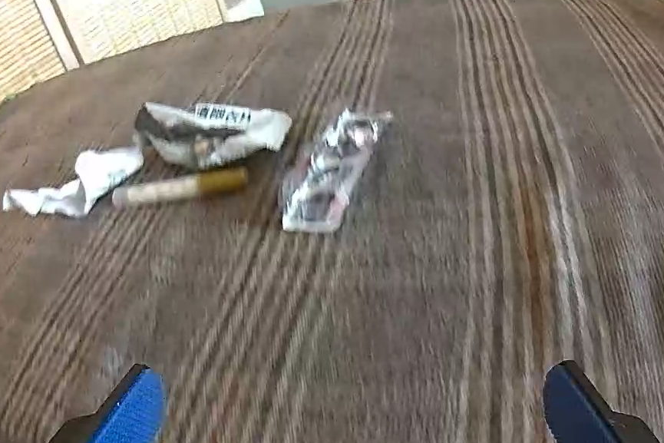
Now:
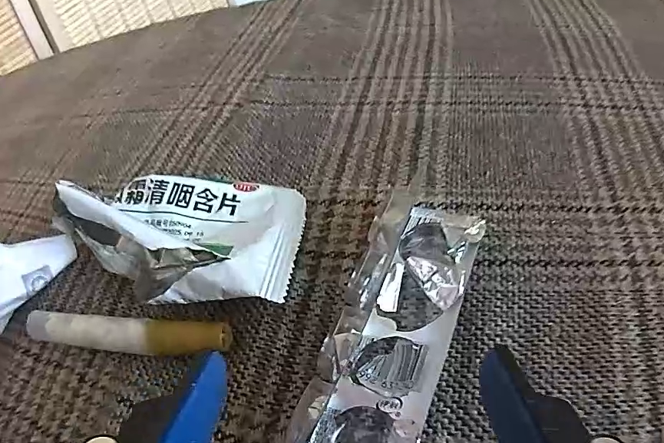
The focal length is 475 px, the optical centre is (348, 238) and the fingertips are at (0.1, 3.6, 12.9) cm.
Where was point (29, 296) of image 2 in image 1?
[110, 188]
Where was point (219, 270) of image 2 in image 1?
[244, 138]
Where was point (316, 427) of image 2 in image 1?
[295, 205]
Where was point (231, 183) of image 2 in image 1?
[247, 106]
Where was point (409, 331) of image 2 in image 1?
[345, 158]
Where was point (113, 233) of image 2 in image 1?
[179, 130]
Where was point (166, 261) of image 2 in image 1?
[209, 142]
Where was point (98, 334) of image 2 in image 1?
[165, 190]
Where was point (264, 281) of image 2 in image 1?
[269, 140]
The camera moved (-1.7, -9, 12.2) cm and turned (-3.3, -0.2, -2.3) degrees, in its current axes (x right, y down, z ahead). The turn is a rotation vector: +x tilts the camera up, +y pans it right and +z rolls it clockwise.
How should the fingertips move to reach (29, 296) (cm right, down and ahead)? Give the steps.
Same point in image 1: (110, 188)
Lens distortion: too large to triangulate
Estimated depth ≈ 18.9 cm
Right of the camera ≈ -15.4 cm
Down from the camera ≈ 2.8 cm
Offset = (right, down, depth) - fingertips = (-15.4, 2.8, 18.9) - (0.1, 3.6, 12.9) = (-15.5, -0.8, 6.0) cm
Between the fingers? no
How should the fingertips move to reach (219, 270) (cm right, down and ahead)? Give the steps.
Same point in image 1: (244, 138)
Lens distortion: small
Without the rotation = (244, 138) rotated by (3.3, 0.2, 2.3) degrees = (249, 105)
Disparity in y = 105 - 270 = -165 px
Pixels from centre = 105 - 238 = -133 px
Depth = (focal length * move down - pixels from centre * move ahead) / disparity = (475 * (-9) - (-133) * 12.2) / (-165) = (-4275 - (-1622.6)) / (-165) = -2652.4 / (-165) = 16.1 cm
Right of the camera = (x - centre x) * depth / focal length = (219 - 348) * 16.1 / 475 = -4.4 cm
Down from the camera = (y - centre y) * depth / focal length = (270 - 238) * 16.1 / 475 = 1.1 cm
Offset = (right, down, depth) - fingertips = (-4.4, 1.1, 16.1) - (0.1, 3.6, 12.9) = (-4.5, -2.5, 3.2) cm
Between the fingers? no
